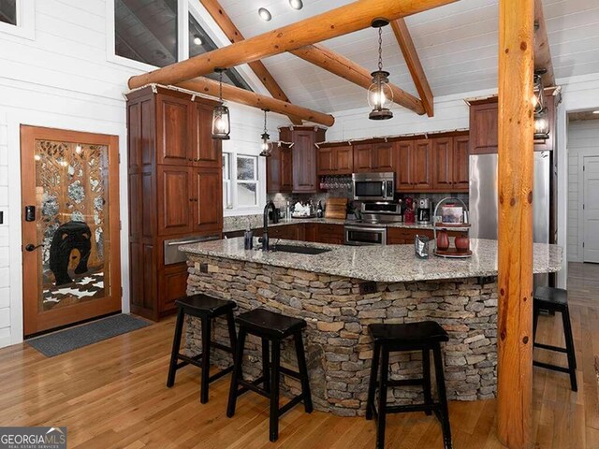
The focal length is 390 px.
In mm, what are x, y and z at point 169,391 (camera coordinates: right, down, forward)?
(-974, 1255, 2955)

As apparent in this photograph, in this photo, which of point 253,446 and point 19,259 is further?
point 19,259

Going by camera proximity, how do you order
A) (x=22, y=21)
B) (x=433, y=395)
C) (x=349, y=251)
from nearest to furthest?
(x=433, y=395) < (x=349, y=251) < (x=22, y=21)

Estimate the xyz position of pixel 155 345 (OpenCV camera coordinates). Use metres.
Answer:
(-1.40, 1.18, 3.84)

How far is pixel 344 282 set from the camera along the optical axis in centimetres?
261

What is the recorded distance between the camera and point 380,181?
634cm

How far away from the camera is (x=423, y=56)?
542 cm

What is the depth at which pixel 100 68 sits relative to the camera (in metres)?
4.52

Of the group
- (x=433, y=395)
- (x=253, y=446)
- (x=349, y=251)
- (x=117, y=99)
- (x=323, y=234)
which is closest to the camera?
(x=253, y=446)

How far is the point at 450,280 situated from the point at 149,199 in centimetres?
340

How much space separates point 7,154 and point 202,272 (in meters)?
2.29

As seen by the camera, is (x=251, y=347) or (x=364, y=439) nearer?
(x=364, y=439)

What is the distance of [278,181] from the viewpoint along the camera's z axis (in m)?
6.92

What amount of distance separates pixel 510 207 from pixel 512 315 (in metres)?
0.62

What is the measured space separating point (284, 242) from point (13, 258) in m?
2.71

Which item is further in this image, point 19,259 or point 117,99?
point 117,99

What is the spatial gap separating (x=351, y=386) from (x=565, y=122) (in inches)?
193

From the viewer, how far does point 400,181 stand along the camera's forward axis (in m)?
6.23

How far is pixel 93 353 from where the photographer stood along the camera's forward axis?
3668 mm

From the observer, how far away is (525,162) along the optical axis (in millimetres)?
2205

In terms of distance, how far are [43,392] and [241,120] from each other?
461 cm

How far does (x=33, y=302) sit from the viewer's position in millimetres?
4051

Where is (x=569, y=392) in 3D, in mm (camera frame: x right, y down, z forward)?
(1982, 1233, 2887)
